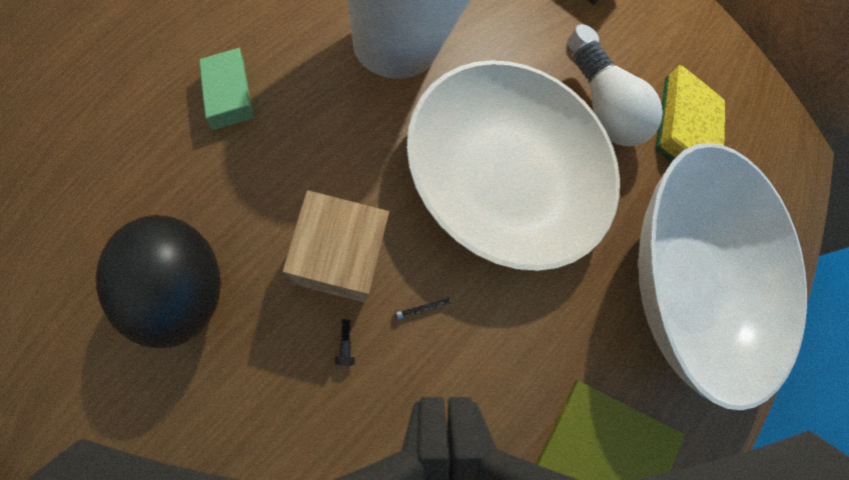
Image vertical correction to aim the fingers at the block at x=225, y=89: up
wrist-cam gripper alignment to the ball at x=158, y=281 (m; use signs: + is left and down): (0.12, -0.02)
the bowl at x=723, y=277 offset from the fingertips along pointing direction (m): 0.18
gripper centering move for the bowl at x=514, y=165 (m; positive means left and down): (-0.05, -0.08)
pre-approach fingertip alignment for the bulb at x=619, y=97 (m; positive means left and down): (-0.13, -0.13)
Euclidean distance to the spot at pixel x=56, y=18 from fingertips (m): 0.44
